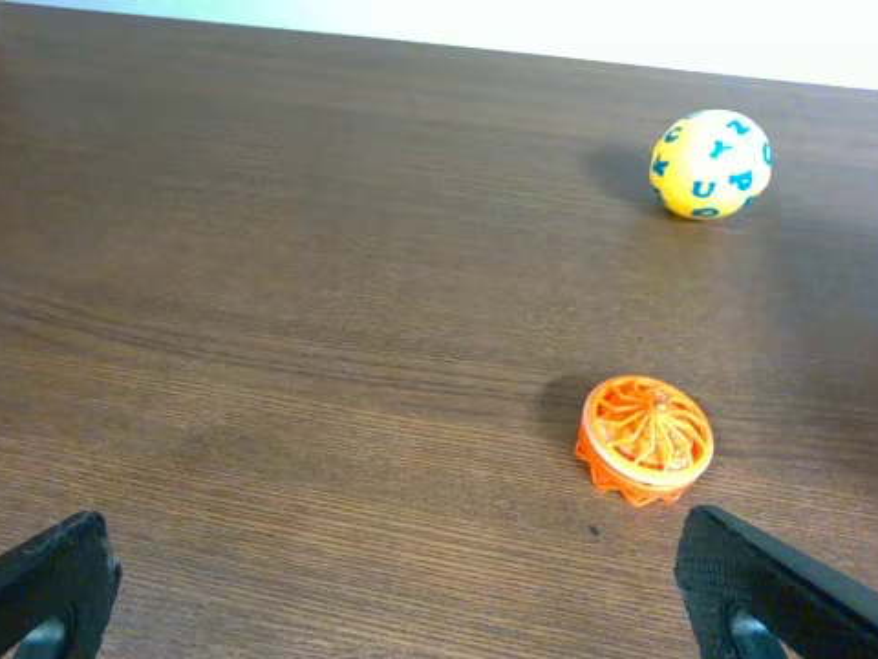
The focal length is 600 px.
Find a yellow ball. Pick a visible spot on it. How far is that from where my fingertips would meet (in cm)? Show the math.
Where the fingertips would meet: pixel (397, 541), depth ≈ 9.5 cm
Yellow ball: pixel (714, 165), depth ≈ 33.6 cm
Forward = object depth − fingertip depth = 33.6 − 9.5 = 24.1 cm
Right of the fingertips ≈ 17.8 cm
Down from the fingertips ≈ -12.8 cm
Total distance = √(forward² + right² + down²) = √(24.1² + 17.8² + (-12.8)²) = 32.6 cm
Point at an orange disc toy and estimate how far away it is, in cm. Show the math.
Pixel: (646, 440)
Edge pixels: (621, 493), (668, 383)
Size in the image = √((668 − 621)² + (493 − 383)²) = 120 px
Real size ≈ 5.1 cm
Distance = focal length × real size / size in the image = 600 × 5.1 / 120 = 25.5 cm
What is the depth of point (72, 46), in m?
0.54
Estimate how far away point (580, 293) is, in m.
0.33
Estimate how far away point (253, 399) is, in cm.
27.6
